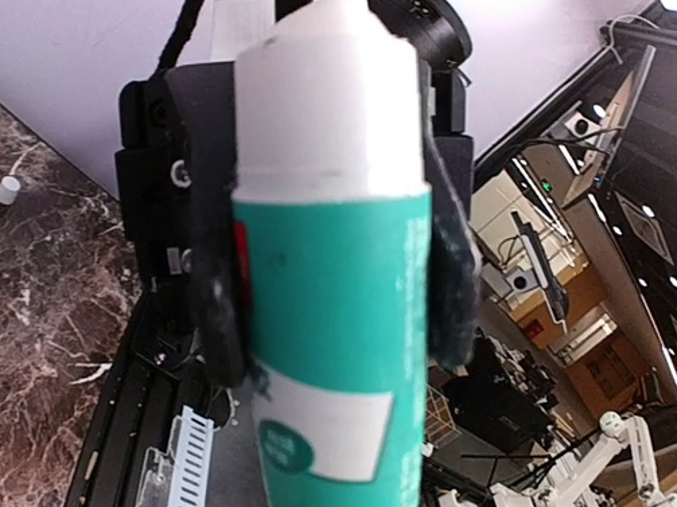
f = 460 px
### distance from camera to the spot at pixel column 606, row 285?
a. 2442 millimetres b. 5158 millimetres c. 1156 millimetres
b.

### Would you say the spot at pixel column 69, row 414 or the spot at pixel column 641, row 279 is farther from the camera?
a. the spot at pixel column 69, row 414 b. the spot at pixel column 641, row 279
b.

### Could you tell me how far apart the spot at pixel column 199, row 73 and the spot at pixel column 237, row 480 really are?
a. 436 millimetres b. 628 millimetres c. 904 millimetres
a.

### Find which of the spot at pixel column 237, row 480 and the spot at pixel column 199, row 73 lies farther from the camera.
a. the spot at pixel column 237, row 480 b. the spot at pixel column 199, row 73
a.

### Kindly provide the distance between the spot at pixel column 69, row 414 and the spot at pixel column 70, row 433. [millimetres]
19 millimetres

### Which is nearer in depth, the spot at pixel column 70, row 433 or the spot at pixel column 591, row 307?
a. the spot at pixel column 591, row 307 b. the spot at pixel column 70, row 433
b.

